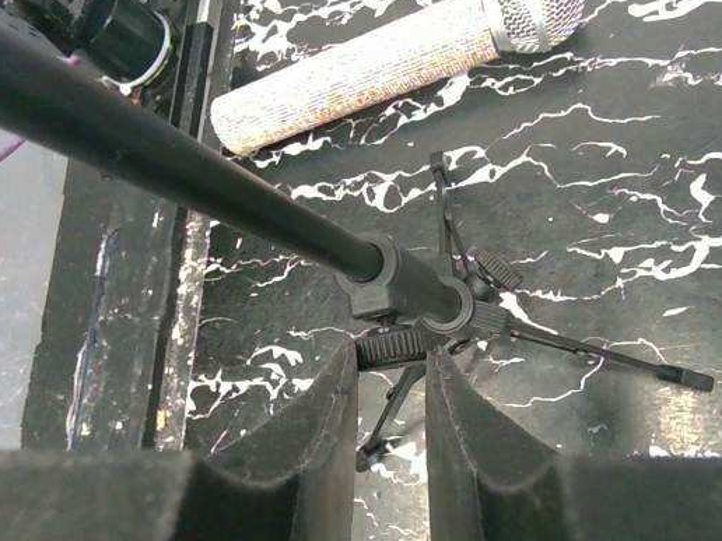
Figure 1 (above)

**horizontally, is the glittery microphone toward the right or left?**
Right

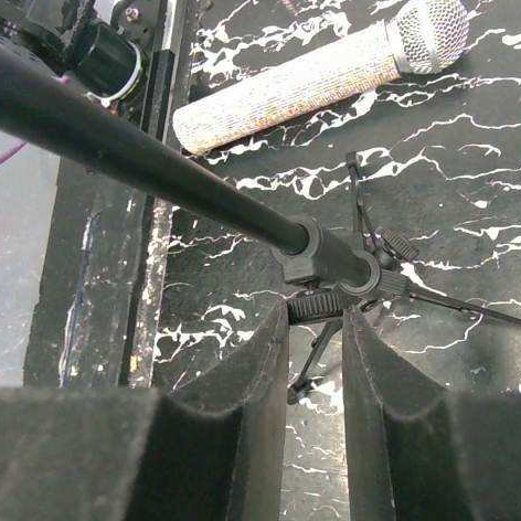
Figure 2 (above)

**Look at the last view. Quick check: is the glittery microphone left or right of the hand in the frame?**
Right

